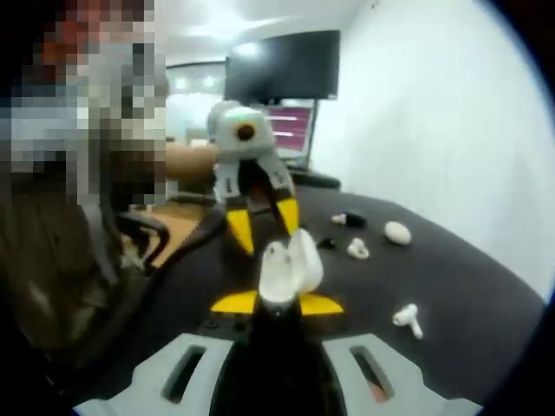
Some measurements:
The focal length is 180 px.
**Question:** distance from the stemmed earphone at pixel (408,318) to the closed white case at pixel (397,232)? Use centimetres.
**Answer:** approx. 20.2 centimetres

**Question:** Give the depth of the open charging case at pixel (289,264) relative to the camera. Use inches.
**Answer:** approx. 4.8 inches

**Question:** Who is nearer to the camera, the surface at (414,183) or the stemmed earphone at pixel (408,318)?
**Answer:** the stemmed earphone at pixel (408,318)

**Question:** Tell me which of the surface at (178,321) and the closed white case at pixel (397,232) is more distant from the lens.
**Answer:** the closed white case at pixel (397,232)

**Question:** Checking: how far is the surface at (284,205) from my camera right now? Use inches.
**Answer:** approx. 7.5 inches

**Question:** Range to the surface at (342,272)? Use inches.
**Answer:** approx. 6.9 inches

